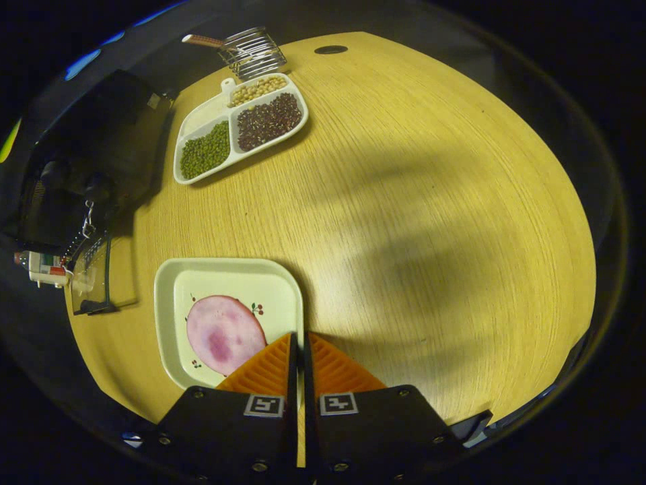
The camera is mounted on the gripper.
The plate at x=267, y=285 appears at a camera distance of 14.7 centimeters.
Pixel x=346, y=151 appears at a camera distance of 15.6 centimeters.
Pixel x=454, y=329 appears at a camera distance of 11.4 centimeters.
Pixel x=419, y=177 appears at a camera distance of 14.0 centimeters.
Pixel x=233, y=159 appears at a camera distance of 15.9 centimeters.
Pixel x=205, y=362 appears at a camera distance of 13.9 centimeters.
